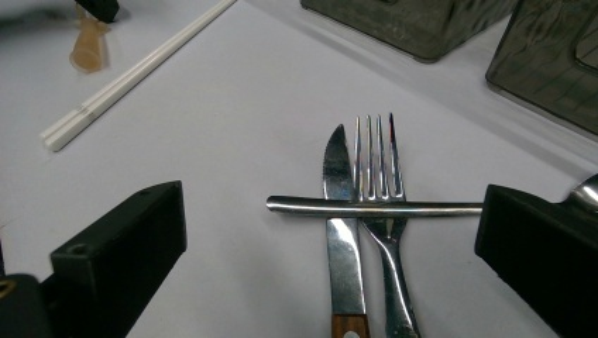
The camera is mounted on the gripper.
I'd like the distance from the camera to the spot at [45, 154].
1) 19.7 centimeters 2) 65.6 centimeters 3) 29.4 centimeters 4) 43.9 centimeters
1)
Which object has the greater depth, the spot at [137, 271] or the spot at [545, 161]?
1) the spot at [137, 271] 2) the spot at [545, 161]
2)
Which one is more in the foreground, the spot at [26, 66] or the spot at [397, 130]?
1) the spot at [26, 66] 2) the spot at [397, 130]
2)
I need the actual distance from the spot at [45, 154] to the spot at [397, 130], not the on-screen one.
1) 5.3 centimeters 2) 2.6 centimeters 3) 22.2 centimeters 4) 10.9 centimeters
3)
